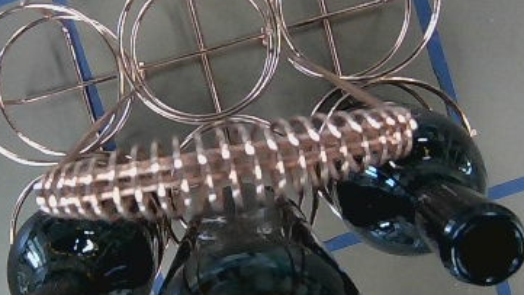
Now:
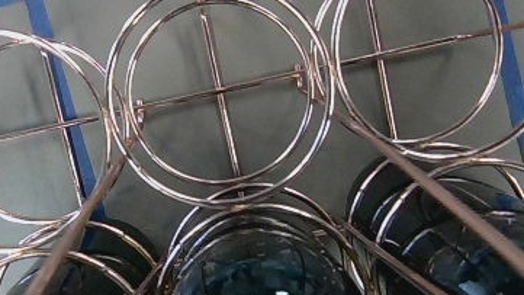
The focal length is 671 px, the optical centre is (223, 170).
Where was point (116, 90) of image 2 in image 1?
[124, 51]
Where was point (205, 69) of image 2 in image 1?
[191, 35]
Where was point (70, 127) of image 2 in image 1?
[88, 86]
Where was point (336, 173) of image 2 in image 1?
[297, 111]
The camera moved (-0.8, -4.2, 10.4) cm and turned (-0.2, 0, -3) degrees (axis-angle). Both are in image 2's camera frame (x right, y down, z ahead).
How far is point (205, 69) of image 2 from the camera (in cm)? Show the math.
In image 1: (191, 35)
Lens distortion: small
Corrected for the turn = (191, 35) rotated by (0.2, 0, 3) degrees = (198, 31)
Parallax in y = 31 − 69 = -38 px
Pixels from centre = 31 − 170 = -139 px
Depth = (focal length × move down − pixels from centre × move ahead) / parallax = (671 × (-4.2) − (-139) × 10.4) / (-38) = (-2818.2 − (-1445.6)) / (-38) = -1372.6 / (-38) = 36.1 cm
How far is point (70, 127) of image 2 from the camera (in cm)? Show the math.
In image 1: (88, 86)
Lens distortion: small
Corrected for the turn = (88, 86) rotated by (0.2, 0, 3) degrees = (93, 77)
Parallax in y = 77 − 127 = -50 px
Pixels from centre = 77 − 170 = -93 px
Depth = (focal length × move down − pixels from centre × move ahead) / parallax = (671 × (-4.2) − (-93) × 10.4) / (-50) = (-2818.2 − (-967.2)) / (-50) = -1851 / (-50) = 37.0 cm
